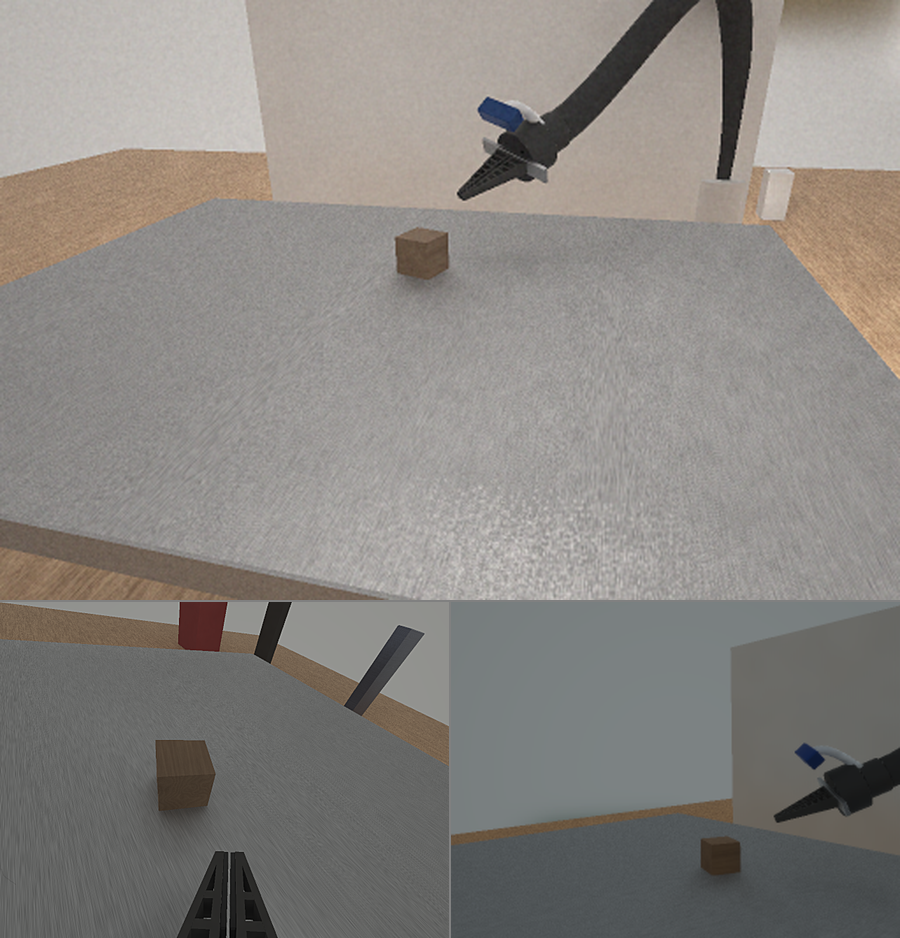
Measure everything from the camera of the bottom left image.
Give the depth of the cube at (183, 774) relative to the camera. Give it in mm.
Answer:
161
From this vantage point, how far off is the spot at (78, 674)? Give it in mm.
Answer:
333
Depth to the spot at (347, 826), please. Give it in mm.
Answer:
220
